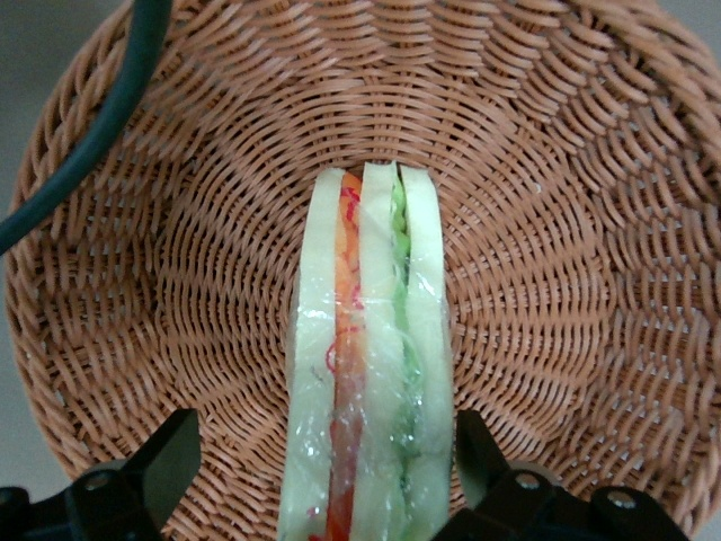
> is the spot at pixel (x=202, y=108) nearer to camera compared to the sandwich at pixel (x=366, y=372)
No
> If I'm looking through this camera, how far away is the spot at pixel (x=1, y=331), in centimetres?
24.0 cm
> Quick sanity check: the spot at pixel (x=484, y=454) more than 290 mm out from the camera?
No
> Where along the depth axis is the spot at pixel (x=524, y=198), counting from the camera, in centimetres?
18.7 cm
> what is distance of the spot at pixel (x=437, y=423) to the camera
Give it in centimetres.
12.7 cm
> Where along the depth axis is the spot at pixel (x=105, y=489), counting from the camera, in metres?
0.102 m
